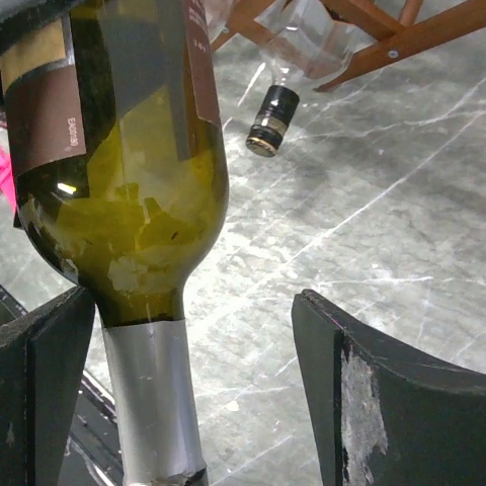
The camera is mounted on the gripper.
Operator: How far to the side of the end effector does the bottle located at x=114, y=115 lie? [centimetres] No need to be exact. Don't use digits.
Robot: Left by two centimetres
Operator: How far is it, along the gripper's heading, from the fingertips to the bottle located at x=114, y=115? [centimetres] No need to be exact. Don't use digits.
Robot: Three centimetres
